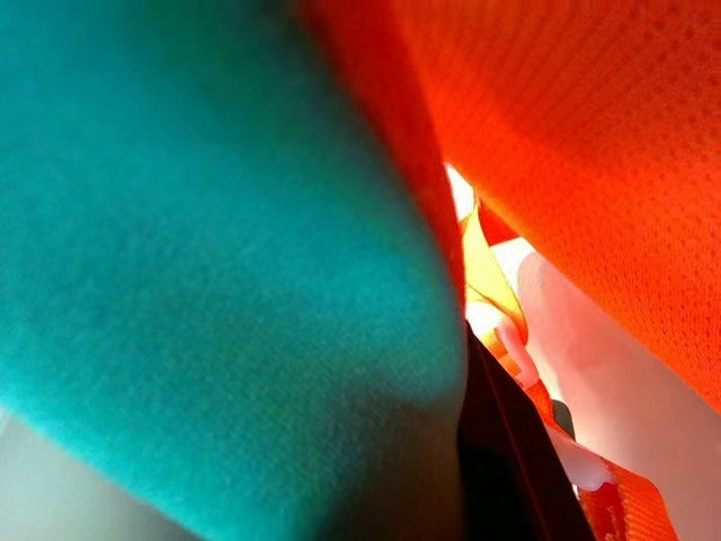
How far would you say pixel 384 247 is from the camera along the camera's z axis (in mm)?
57

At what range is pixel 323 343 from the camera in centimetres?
5.5

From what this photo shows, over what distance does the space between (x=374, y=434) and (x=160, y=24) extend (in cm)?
5.2

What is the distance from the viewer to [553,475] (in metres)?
0.064

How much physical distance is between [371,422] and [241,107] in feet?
0.134

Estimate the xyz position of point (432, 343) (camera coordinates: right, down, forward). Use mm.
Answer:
(10, 10, 60)

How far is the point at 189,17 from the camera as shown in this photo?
0.046m

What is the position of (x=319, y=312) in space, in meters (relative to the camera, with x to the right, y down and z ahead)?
(-0.004, 0.005, 0.055)

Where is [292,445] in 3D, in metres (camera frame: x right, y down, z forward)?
(-0.008, 0.021, 0.054)

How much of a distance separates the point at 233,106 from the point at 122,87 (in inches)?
0.44

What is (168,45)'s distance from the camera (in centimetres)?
4.6

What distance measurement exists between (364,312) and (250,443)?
0.021m

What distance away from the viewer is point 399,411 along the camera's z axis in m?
0.058

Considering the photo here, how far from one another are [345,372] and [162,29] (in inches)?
1.69

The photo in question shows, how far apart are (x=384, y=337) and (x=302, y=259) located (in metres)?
0.014

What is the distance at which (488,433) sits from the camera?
0.064m

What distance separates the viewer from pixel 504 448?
0.205 feet

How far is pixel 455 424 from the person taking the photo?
0.064 metres
